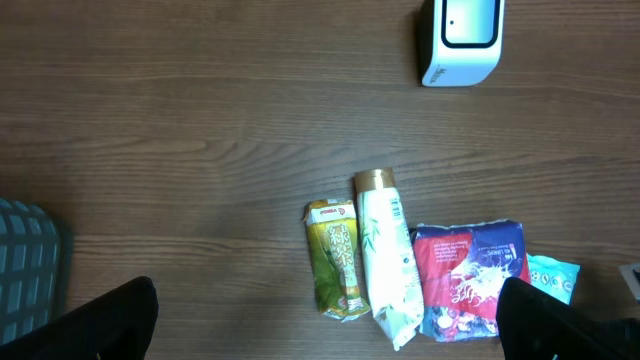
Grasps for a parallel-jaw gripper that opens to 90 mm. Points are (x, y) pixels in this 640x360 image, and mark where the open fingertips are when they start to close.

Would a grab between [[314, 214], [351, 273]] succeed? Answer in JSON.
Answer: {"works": false, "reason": "too_narrow"}

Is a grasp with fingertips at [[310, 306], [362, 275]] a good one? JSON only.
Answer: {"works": true}

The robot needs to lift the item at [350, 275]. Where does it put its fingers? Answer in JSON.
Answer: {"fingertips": [[302, 265], [369, 249]]}

